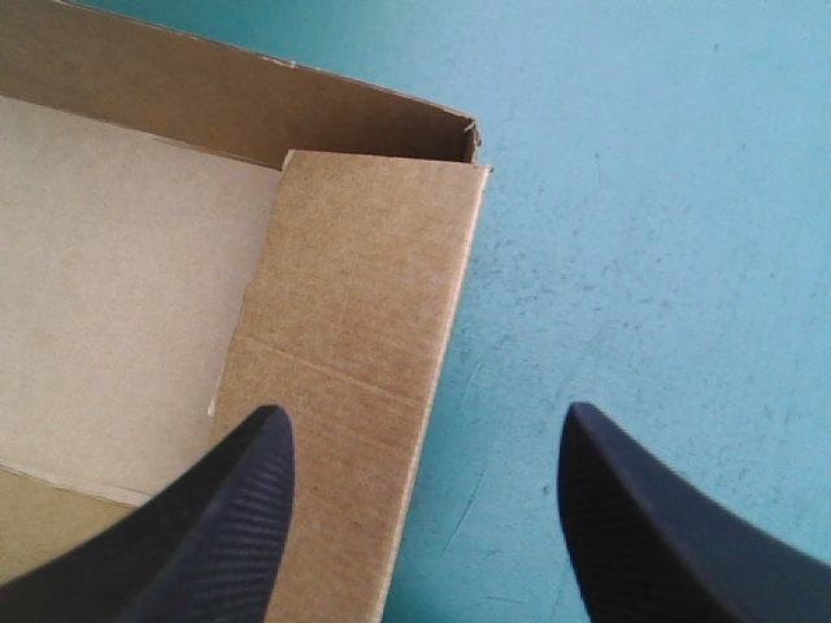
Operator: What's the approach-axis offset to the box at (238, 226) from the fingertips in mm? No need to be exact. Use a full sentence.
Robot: The along-axis distance from the fingertips to the box works out to 211 millimetres.
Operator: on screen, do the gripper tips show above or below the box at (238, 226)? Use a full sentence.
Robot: The gripper tips appear below the box at (238, 226) in the camera image.
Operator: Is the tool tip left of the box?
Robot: No.
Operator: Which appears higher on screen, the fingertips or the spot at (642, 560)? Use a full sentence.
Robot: The fingertips are higher in the picture.
